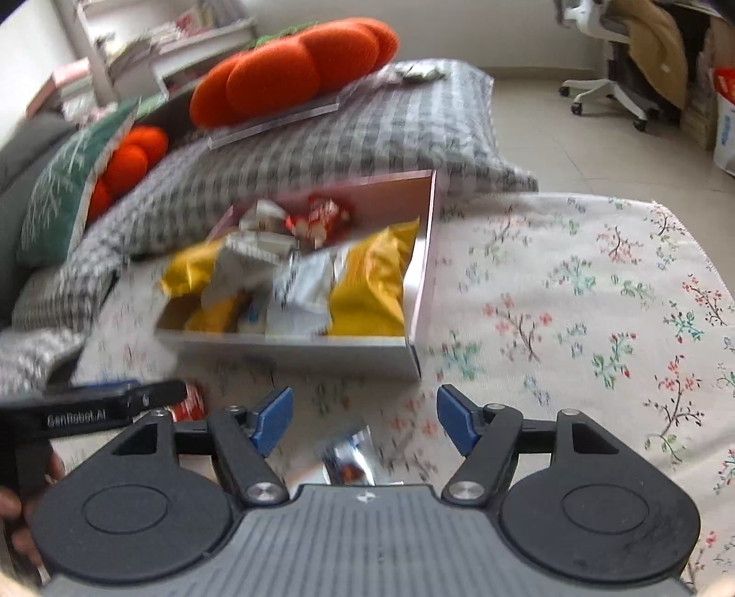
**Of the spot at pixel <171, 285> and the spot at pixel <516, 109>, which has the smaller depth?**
the spot at pixel <171, 285>

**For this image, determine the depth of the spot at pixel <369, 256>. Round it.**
24 cm

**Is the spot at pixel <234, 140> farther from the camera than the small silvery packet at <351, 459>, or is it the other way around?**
the spot at pixel <234, 140>

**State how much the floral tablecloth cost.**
The photo can't show what the floral tablecloth cost.

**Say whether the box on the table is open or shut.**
The box is open at the top.

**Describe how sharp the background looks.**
Somewhat soft and blurry.

